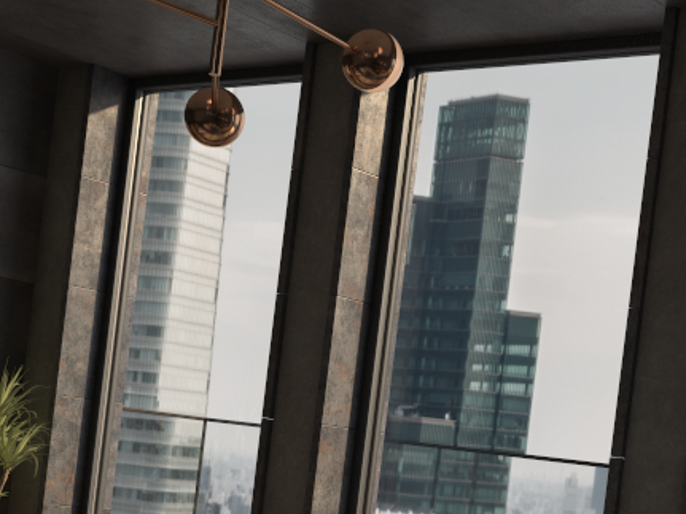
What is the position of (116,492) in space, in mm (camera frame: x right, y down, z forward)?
(-1248, 1294, 7747)

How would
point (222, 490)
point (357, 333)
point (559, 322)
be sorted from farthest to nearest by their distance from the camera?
1. point (222, 490)
2. point (357, 333)
3. point (559, 322)

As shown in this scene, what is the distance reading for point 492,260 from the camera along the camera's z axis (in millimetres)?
6421

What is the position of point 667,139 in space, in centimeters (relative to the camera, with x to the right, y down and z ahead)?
(129, -47, 566)

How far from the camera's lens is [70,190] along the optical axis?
7981 mm

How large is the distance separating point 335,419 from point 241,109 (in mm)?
2313

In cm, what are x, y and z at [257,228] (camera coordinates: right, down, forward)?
(-44, -14, 741)

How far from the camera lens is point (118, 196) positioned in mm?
8071

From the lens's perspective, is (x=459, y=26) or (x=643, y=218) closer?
(x=643, y=218)

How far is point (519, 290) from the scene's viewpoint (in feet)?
20.7

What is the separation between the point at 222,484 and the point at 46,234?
1815 millimetres

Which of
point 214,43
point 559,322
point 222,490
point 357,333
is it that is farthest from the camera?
point 222,490

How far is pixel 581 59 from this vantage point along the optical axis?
20.7ft

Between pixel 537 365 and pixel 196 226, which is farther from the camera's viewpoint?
pixel 196 226

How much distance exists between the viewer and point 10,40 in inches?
305

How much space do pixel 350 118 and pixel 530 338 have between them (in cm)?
136

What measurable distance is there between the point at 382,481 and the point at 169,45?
2.47 metres

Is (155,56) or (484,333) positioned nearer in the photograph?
(484,333)

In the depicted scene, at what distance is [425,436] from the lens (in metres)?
6.48

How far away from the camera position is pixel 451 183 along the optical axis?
6652mm

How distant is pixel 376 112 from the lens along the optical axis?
267 inches

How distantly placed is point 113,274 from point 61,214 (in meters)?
0.43

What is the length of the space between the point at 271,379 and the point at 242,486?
0.73 m
